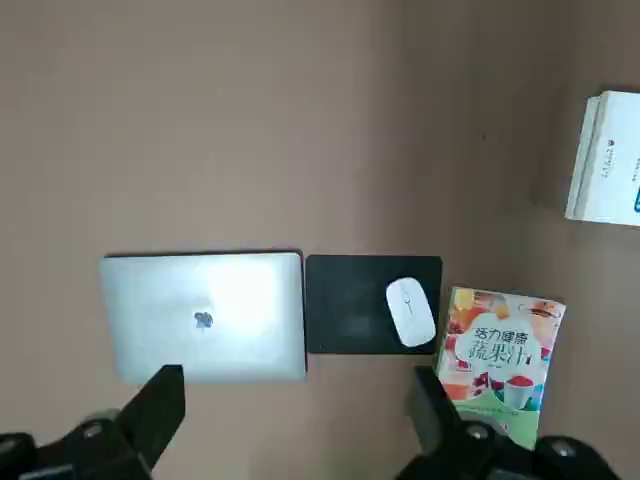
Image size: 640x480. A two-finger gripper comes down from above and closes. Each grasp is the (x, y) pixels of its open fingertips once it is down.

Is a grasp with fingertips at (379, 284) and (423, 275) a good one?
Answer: No

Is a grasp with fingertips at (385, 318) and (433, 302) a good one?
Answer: Yes

